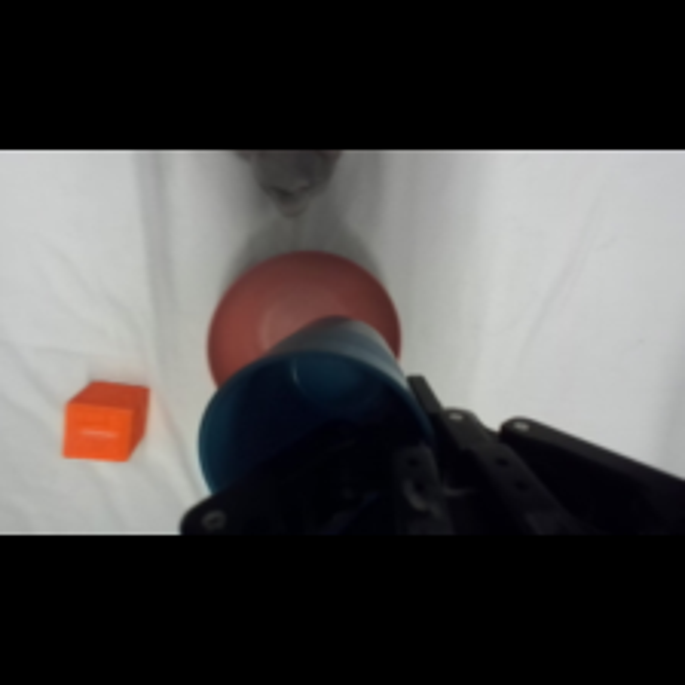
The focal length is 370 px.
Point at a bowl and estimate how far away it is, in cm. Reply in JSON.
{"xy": [301, 313], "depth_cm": 37.8}
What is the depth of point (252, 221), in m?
0.350
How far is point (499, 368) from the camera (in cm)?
43.5
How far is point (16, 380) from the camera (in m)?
0.354
